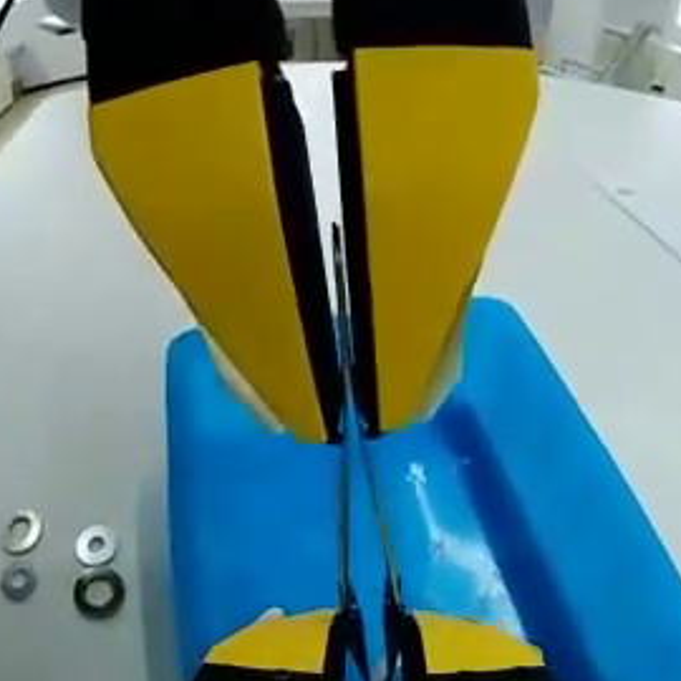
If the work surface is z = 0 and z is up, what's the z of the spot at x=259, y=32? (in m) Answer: 0.156
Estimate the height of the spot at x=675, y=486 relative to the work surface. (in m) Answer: 0.000
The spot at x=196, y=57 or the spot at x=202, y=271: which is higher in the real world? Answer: spot at x=196, y=57
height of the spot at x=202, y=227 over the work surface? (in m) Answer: 0.136
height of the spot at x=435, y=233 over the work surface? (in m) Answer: 0.136
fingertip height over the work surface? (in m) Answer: 0.033
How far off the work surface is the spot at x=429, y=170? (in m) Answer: 0.143
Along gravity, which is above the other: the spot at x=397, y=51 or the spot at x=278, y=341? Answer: spot at x=397, y=51
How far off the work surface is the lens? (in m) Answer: 0.164
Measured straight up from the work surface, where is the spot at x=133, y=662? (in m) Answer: 0.000
